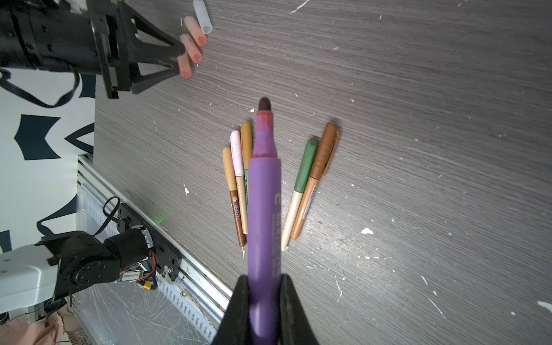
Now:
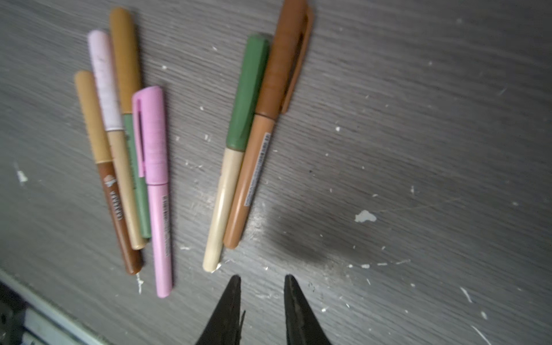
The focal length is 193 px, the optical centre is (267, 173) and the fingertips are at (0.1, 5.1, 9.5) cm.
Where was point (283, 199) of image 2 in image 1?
[322, 217]
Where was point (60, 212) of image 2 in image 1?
[204, 210]
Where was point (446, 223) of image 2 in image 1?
[411, 240]
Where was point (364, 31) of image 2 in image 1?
[366, 139]
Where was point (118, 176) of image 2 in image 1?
[239, 197]
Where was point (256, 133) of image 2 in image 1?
[309, 185]
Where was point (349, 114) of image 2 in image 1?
[358, 178]
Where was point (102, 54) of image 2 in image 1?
[236, 141]
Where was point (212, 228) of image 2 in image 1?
[285, 228]
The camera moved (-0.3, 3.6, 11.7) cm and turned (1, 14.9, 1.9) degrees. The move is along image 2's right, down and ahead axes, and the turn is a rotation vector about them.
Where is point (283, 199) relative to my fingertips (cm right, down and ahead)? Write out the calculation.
Match in image 1: (322, 217)
Lens distortion: small, but non-square pixels can throw off triangulation
Depth ≈ 11.9 cm
Right of the camera = (x − centre x) × depth / focal length = (283 − 267) × 11.9 / 193 = 1.0 cm
Down from the camera = (y − centre y) × depth / focal length = (199 − 173) × 11.9 / 193 = 1.6 cm
Offset = (right, down, depth) − fingertips = (1.0, 1.6, 11.9) − (0.1, 5.1, 9.5) = (0.9, -3.5, 2.4) cm
Between the fingers? no
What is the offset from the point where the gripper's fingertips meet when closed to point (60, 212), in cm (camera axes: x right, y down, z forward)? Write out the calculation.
Match in image 1: (204, 210)
Lens distortion: small
With the camera's turn undone = (204, 210) rotated by (-1, -14.9, -1.9) degrees = (143, 222)
Disparity in x = 143 − 60 = 83 px
Pixels from centre = 143 − 267 = -124 px
Depth = (focal length × move right − pixels from centre × move ahead) / disparity = (193 × (-0.3) − (-124) × 11.7) / 83 = (-57.9 − (-1450.8)) / 83 = 1392.9 / 83 = 16.8 cm
Right of the camera ≈ -18.0 cm
Down from the camera ≈ 3.1 cm
Offset = (right, down, depth) − fingertips = (-18.0, 3.1, 16.8) − (0.1, 5.1, 9.5) = (-18.1, -2.0, 7.3) cm
Between the fingers? no
